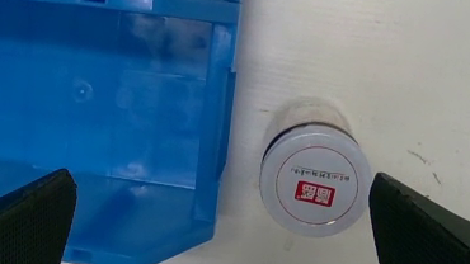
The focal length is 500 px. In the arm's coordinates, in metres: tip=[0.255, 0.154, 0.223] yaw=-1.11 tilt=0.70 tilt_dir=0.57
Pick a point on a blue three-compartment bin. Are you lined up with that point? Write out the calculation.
Blue three-compartment bin: pixel (8, 51)
Spot straight below the gripper: (262, 94)
Offset right in the picture ≈ -0.187 m
Offset up in the picture ≈ 0.029 m
Picture right, in the arm's axes = (cos(yaw), sin(yaw)) = (cos(-1.11), sin(-1.11)) = (0.445, -0.896)
Picture up, in the arm's axes = (-sin(yaw), cos(yaw)) = (0.896, 0.445)
Move = offset right * picture right + offset up * picture up = -0.187 * (0.445, -0.896) + 0.029 * (0.896, 0.445) = (-0.057, 0.180) m
Goal = tip + move = (0.255, 0.154) + (-0.057, 0.180) = (0.198, 0.334) m
Distance to move = sqrt((-0.057)^2 + 0.180^2) = 0.189 m
Lined up (within 0.02 m)? 0.189 >= 0.02, so no
